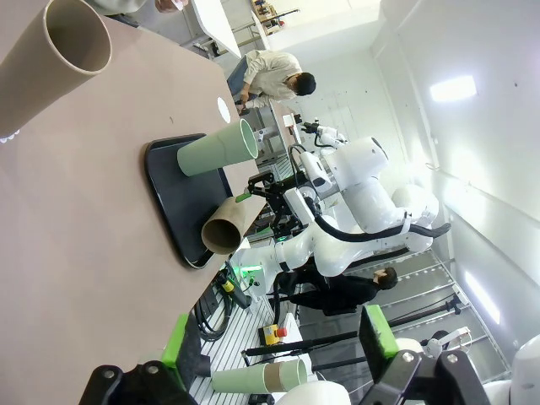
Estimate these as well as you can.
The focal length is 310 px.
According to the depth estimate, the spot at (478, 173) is 2.6 m from the camera.
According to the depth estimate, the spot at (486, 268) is 2.8 m from the camera.
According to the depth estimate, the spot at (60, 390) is 0.2 m from the camera.
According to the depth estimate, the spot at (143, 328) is 0.4 m from the camera.
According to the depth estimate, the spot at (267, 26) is 4.0 m from the camera.
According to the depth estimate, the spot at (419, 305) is 3.6 m from the camera.
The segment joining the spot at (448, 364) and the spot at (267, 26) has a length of 4.7 m.
